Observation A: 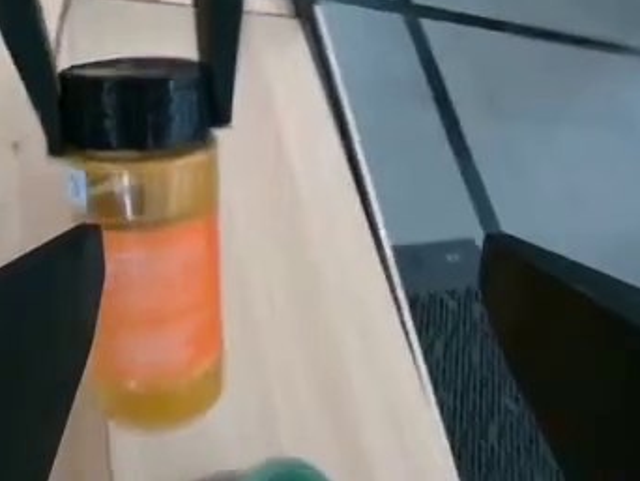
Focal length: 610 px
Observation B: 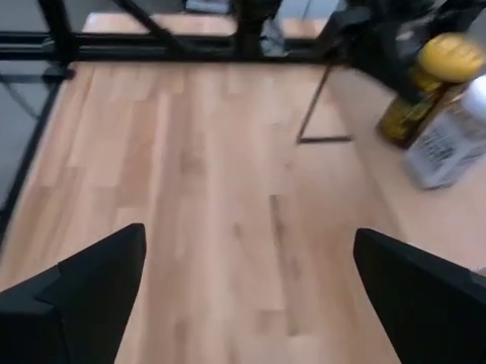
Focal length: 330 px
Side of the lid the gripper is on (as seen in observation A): right
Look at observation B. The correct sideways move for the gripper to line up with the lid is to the right.
